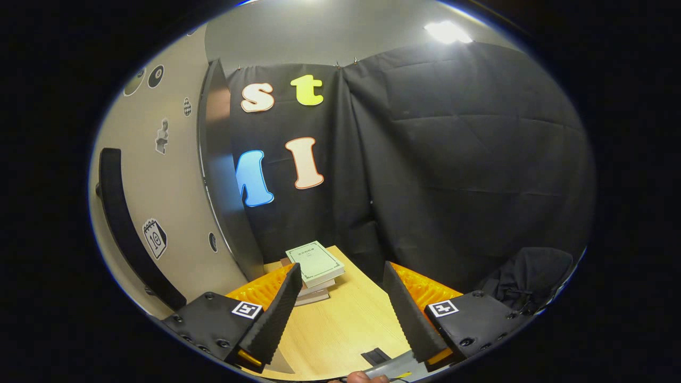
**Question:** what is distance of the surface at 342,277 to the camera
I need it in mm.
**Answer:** approx. 669mm

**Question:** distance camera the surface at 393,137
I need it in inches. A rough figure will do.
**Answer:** approx. 30in

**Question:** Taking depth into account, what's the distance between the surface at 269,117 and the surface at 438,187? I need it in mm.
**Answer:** approx. 916mm

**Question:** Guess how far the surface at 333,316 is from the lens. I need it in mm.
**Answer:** approx. 467mm

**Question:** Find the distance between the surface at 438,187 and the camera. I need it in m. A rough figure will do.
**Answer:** approx. 0.67m

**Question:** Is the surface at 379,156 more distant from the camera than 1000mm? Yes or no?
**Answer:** no

